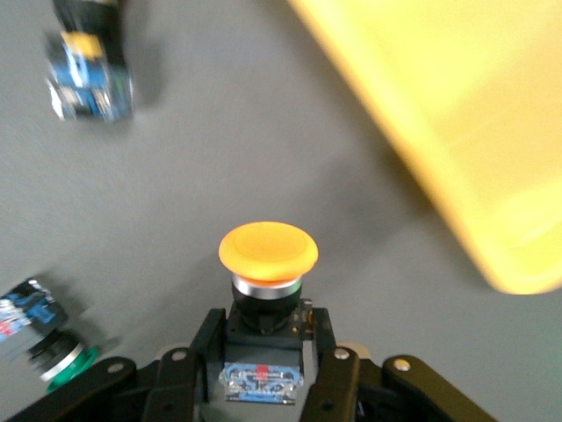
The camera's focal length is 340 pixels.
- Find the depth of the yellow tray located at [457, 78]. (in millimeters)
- 214 millimeters.
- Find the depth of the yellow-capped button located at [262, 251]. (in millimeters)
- 135 millimeters.
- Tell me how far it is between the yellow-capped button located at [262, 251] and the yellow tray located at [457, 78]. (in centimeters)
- 17.5 centimeters.
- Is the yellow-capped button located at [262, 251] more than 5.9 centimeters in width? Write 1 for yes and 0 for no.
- 0
